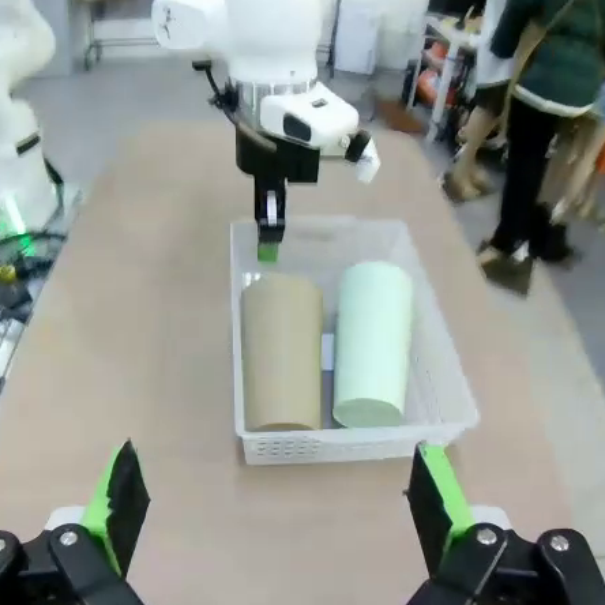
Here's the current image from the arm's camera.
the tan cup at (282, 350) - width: 7.3 cm
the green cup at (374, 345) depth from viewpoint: 44.7 cm
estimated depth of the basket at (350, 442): 39.7 cm
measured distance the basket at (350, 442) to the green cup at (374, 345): 9.6 cm
